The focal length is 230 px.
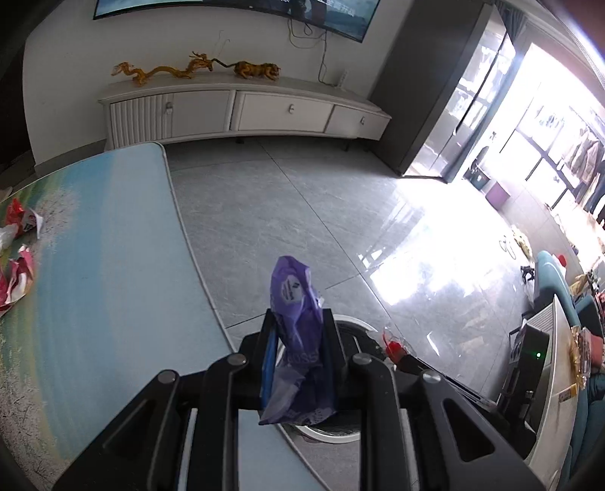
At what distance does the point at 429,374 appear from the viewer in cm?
6.8

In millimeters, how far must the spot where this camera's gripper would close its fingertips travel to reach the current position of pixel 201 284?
103

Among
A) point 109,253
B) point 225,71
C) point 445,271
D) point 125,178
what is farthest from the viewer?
point 445,271

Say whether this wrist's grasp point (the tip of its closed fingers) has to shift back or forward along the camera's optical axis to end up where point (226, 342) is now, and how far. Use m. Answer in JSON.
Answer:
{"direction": "forward", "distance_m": 0.036}

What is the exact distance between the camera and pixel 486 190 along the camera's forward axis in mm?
2589

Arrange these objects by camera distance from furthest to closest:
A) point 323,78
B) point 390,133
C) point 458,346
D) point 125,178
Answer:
point 390,133
point 323,78
point 458,346
point 125,178

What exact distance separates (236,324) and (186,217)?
45.7 centimetres

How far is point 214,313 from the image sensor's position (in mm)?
177

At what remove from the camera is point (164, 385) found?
61 millimetres

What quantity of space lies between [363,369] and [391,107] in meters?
1.931

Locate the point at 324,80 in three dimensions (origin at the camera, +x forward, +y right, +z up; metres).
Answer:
(1.273, 0.176, 1.208)

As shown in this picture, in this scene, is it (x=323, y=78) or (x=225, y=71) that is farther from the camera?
(x=323, y=78)

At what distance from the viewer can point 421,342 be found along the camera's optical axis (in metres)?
0.779

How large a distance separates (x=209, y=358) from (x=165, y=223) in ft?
0.477

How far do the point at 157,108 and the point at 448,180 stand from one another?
103.16 inches

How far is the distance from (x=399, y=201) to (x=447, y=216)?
558 mm

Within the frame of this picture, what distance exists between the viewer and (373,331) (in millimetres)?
436

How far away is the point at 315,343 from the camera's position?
104 mm

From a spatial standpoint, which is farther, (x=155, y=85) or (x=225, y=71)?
(x=225, y=71)

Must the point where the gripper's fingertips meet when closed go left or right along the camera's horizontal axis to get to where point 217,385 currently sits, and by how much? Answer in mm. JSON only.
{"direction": "left", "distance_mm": 26}

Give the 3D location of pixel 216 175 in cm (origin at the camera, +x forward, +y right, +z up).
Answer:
(100.0, -38.9, 36.9)

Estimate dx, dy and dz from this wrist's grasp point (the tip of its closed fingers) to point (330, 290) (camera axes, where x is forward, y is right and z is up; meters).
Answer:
(0.676, 0.111, -0.092)

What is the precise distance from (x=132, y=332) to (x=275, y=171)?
112.8 cm

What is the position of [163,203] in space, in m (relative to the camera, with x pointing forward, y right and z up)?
(0.228, -0.154, 0.058)

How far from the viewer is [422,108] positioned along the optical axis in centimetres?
123.3

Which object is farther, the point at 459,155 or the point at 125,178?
the point at 459,155

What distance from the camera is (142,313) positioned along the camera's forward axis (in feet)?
0.509
